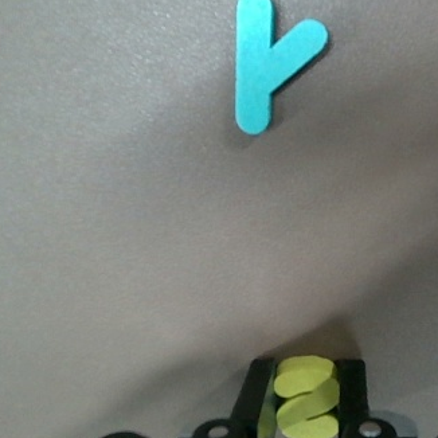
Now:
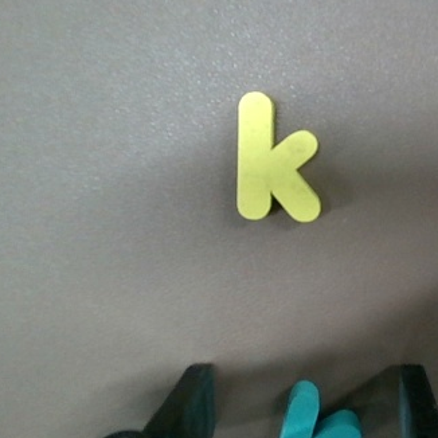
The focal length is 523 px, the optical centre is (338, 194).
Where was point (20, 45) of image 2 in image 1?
out of view
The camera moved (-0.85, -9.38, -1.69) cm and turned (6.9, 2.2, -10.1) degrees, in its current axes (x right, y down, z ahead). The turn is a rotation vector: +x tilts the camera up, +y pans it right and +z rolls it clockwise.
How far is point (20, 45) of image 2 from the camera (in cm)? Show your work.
In image 1: out of view, so can't triangulate
Depth ≈ 14.1 cm
